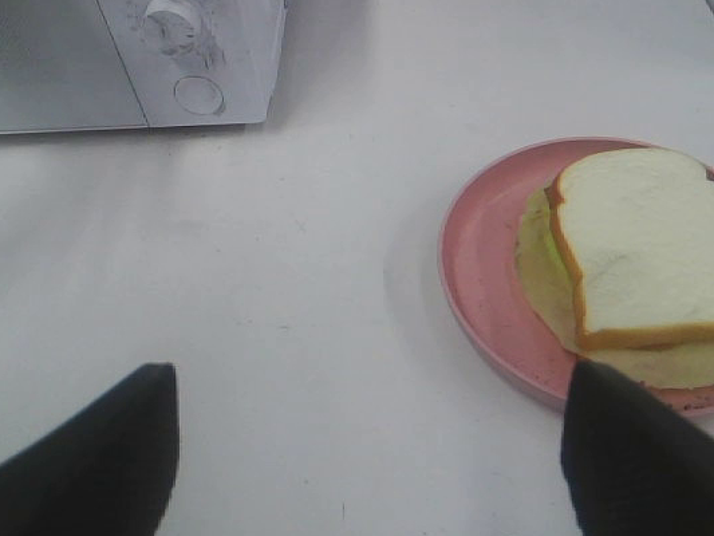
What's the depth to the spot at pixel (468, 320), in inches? 16.0in
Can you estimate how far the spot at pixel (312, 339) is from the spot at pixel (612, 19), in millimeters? 419mm
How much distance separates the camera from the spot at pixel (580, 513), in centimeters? 11.6cm
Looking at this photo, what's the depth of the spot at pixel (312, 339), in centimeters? 41.7cm
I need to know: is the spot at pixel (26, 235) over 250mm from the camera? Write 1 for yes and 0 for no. 1
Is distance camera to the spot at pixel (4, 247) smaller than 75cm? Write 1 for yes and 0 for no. 1
